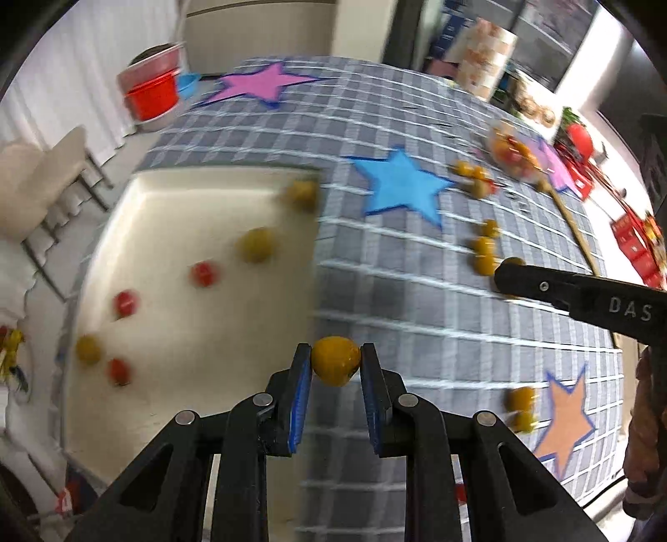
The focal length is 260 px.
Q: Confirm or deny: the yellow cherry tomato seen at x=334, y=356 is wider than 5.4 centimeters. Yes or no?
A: No.
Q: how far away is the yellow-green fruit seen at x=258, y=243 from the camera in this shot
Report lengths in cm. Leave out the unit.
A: 18.5
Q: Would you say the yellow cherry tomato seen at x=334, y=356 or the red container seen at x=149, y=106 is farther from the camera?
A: red container
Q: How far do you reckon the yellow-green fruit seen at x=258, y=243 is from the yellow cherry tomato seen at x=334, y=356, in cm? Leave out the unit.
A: 11.2
